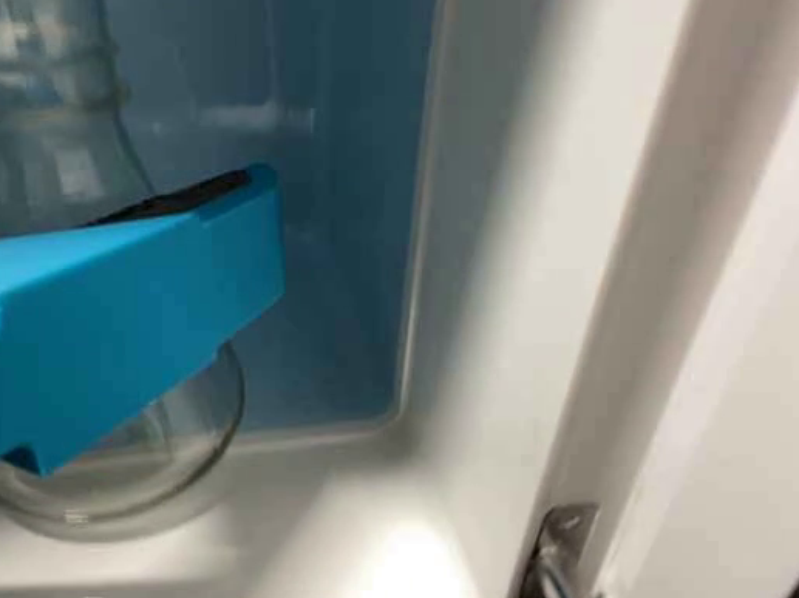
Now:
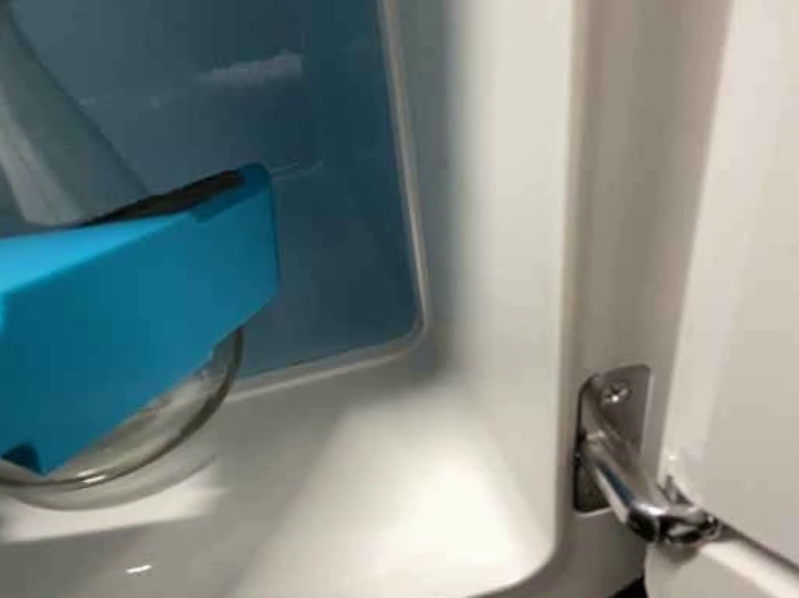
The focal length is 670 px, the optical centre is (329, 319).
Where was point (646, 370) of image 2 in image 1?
[596, 507]
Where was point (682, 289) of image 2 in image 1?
[636, 461]
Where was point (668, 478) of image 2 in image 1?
[600, 593]
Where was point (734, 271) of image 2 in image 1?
[677, 462]
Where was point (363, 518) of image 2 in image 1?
[335, 581]
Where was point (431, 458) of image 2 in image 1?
[397, 534]
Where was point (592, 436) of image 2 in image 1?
[545, 550]
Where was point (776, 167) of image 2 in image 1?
[718, 405]
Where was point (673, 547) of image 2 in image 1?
out of view
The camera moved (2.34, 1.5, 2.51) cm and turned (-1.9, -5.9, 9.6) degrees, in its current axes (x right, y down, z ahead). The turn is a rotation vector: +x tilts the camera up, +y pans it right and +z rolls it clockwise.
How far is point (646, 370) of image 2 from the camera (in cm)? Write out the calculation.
Match in image 1: (596, 507)
Lens distortion: small
With the camera's turn undone = (596, 507) rotated by (1.9, 5.9, -9.6) degrees = (704, 437)
Parallax in y = 437 - 370 = 67 px
Pixels from centre = 437 - 319 = 118 px
Depth = (focal length * move down - pixels from centre * move ahead) / parallax = (670 * 1.5 - 118 * 2.51) / 67 = (1005 - 296.18) / 67 = 708.82 / 67 = 10.6 cm
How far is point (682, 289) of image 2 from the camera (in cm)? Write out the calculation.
Match in image 1: (636, 461)
Lens distortion: small
With the camera's turn undone = (636, 461) rotated by (1.9, 5.9, -9.6) degrees = (741, 384)
Parallax in y = 384 - 289 = 95 px
Pixels from centre = 384 - 319 = 65 px
Depth = (focal length * move down - pixels from centre * move ahead) / parallax = (670 * 1.5 - 65 * 2.51) / 95 = (1005 - 163.15) / 95 = 841.85 / 95 = 8.9 cm
